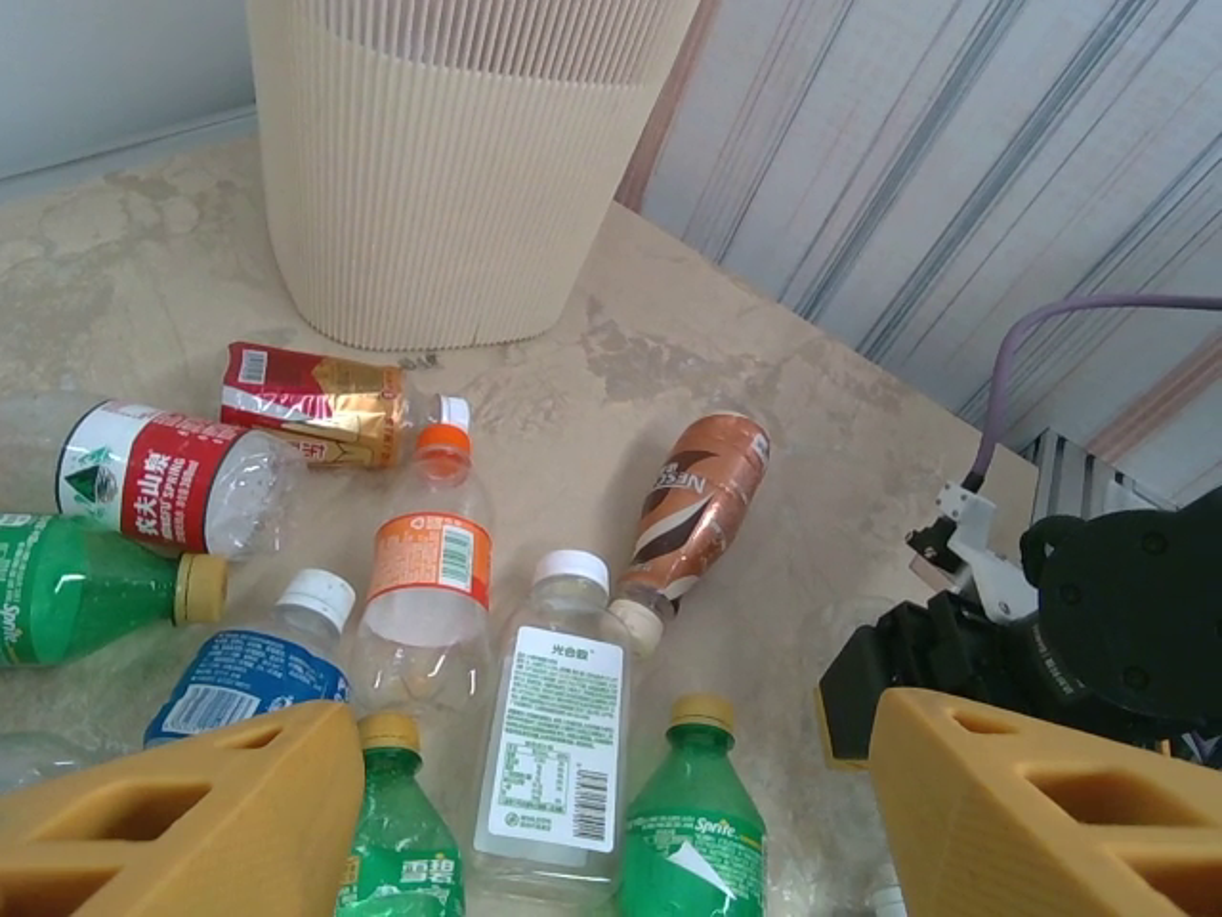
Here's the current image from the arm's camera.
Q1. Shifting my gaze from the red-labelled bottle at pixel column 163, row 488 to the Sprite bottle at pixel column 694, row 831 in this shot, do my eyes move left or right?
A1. right

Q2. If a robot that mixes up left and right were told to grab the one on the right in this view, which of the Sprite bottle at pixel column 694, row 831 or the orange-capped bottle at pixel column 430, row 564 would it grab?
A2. the orange-capped bottle

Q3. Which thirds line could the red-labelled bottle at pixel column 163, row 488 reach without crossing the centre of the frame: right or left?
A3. left

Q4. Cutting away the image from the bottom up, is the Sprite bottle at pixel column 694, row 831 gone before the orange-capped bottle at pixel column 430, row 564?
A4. yes

